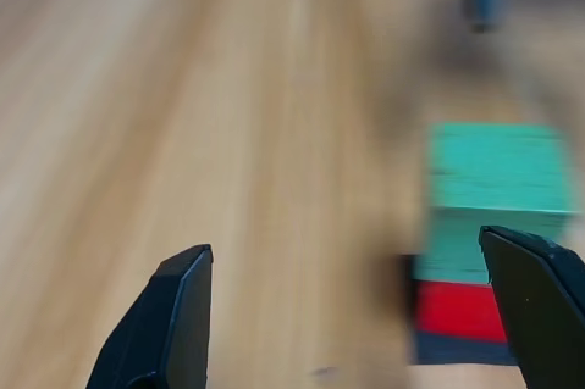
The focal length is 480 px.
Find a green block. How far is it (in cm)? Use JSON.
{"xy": [498, 174], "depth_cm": 16.0}
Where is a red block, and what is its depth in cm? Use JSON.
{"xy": [461, 310], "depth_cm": 18.8}
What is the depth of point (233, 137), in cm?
29.2
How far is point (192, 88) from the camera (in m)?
0.327
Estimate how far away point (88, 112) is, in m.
0.320
